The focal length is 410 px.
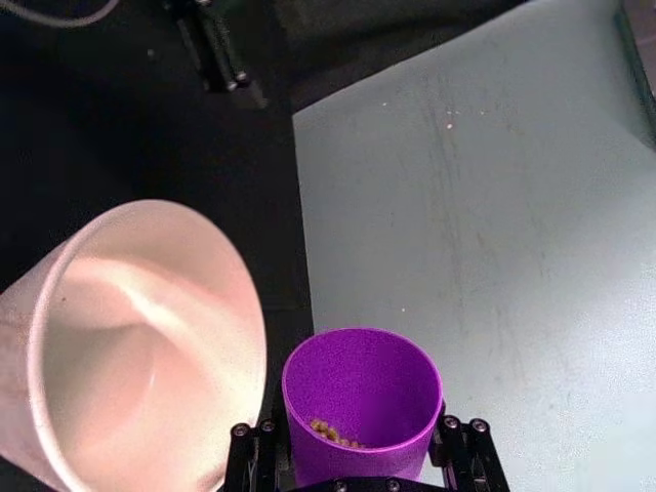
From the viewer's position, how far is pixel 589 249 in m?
0.633

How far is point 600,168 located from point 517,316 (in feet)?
0.897

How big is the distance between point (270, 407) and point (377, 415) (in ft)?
0.716

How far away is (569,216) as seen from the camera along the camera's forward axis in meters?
0.652

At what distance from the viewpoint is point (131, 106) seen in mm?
289

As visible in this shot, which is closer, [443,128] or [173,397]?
[173,397]

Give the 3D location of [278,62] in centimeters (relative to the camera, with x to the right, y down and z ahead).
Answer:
(-6.5, -24.6, 53.5)

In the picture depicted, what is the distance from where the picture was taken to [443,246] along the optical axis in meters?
0.725

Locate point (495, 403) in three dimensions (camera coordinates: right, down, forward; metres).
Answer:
(0.274, 0.255, 0.652)

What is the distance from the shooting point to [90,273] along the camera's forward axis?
0.207 metres

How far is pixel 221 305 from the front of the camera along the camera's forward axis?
0.787 feet

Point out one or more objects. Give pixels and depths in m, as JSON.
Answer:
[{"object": "cup", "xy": [361, 387], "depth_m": 0.163}, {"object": "bowl", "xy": [124, 339], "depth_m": 0.231}]

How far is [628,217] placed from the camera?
2.034 feet

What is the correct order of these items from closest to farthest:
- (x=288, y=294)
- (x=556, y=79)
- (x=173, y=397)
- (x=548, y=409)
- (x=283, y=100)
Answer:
1. (x=173, y=397)
2. (x=288, y=294)
3. (x=283, y=100)
4. (x=548, y=409)
5. (x=556, y=79)

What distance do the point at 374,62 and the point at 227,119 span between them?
17.05 inches

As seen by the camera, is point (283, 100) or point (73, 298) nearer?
point (73, 298)

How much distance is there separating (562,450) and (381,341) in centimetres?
62.3

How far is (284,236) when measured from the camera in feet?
1.476
